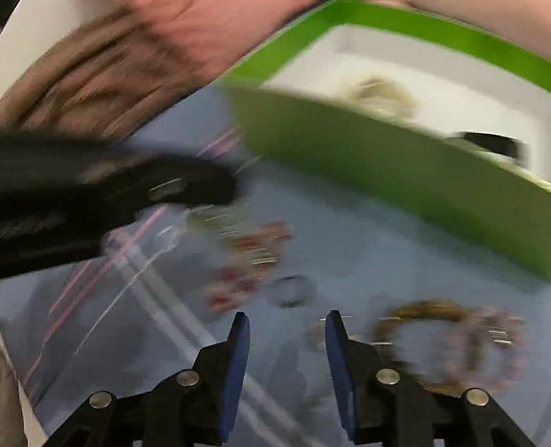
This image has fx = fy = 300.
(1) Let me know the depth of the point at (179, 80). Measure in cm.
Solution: 30.9 cm.
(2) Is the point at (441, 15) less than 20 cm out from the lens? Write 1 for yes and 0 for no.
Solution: 0
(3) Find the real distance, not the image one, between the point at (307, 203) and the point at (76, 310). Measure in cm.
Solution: 20.3 cm.
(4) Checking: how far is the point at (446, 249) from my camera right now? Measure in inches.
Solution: 6.9 in.
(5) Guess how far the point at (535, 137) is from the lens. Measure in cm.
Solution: 20.9 cm.
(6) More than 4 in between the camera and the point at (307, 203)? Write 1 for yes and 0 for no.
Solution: 1
